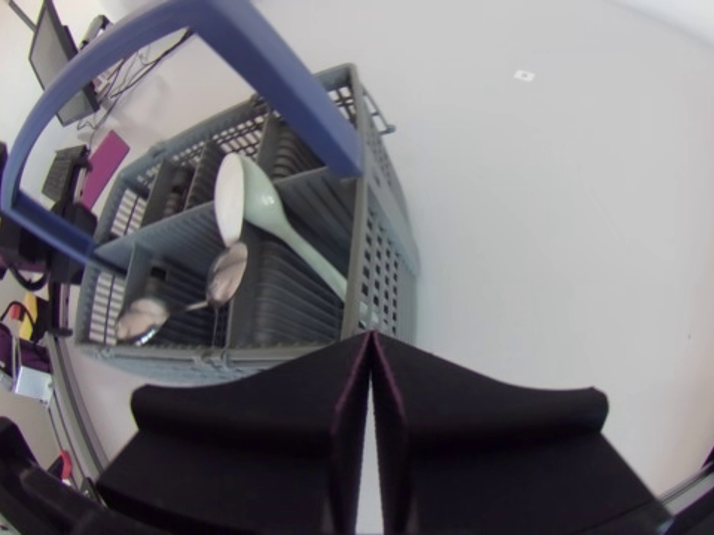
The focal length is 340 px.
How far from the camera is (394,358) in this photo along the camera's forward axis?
7.5 centimetres

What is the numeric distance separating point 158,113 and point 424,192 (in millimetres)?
574

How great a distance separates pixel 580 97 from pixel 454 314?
0.234 metres

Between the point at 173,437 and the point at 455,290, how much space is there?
0.660 ft

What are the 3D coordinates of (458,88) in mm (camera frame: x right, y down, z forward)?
(97, -172, 282)

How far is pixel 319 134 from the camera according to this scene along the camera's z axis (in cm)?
14.1

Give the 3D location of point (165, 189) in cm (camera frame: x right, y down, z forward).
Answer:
(-16.2, -6.3, 24.8)

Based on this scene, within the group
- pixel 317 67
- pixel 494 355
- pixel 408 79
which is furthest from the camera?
pixel 317 67

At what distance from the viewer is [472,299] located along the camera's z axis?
0.696 ft

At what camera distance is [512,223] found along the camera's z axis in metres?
0.219

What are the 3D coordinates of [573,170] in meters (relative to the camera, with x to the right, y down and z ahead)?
(0.166, -0.074, 0.214)

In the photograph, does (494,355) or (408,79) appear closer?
(494,355)

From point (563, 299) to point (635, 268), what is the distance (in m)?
0.062

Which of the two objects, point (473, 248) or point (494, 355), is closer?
point (494, 355)

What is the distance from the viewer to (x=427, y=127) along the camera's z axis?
10.89 inches

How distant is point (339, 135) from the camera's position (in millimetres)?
147

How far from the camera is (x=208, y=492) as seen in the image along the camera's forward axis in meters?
0.031

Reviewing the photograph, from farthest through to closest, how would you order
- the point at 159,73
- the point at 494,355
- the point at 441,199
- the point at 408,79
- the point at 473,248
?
the point at 159,73
the point at 408,79
the point at 441,199
the point at 473,248
the point at 494,355

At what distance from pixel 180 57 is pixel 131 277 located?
2.408ft

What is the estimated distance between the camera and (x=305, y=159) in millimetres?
210

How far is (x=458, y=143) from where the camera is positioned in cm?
25.9
